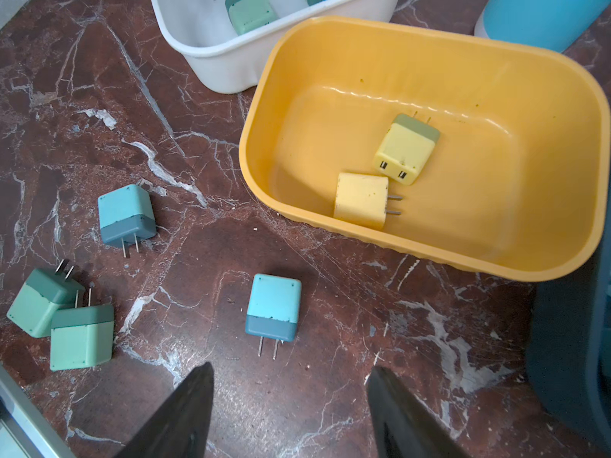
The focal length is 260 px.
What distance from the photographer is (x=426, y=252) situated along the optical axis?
171mm

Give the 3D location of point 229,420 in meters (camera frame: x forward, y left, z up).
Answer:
(0.211, 0.064, -0.150)

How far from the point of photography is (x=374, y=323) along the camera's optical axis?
8.87 inches

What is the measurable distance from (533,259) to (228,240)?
242mm

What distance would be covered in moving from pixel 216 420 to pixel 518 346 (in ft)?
0.837

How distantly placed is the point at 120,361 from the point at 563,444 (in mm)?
363

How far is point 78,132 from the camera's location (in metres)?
0.276

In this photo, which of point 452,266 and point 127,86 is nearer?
point 452,266

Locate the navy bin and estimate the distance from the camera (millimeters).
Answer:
(566, 337), 175 millimeters

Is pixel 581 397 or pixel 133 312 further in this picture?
pixel 133 312

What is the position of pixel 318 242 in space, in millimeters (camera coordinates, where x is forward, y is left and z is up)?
(242, -11, -12)

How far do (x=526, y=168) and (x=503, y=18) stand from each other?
0.129m

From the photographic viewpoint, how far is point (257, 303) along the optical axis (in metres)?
0.205

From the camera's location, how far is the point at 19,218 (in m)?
0.256

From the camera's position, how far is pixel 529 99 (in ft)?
0.741

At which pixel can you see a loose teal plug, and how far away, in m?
(273, 307), 0.204 m

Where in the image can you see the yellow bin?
(566, 159)

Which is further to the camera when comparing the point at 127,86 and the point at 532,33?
the point at 127,86

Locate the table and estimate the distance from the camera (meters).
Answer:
[49, 118], 0.281 meters

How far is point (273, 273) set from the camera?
0.776 ft

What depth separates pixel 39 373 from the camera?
0.222 m
